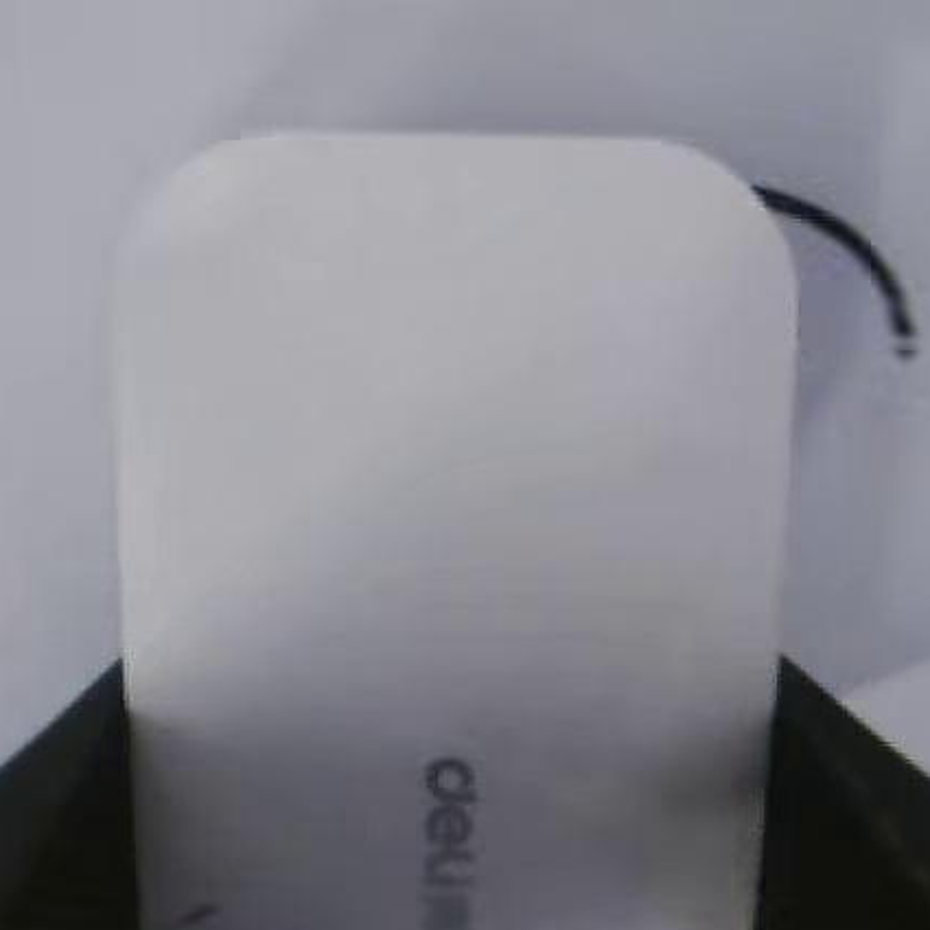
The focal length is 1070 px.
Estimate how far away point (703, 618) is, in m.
0.094
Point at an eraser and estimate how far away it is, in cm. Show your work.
Position in the image: (454, 482)
Opposite edges: (121, 591), (777, 591)
Apparent size = 777 - 121 = 656 px
Physical size ≈ 5.8 cm
Distance = focal length * physical size / apparent size = 1070 * 5.8 / 656 = 9.5 cm
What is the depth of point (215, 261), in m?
0.090
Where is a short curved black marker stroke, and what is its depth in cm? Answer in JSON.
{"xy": [865, 252], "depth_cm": 12.9}
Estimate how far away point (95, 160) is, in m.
0.133
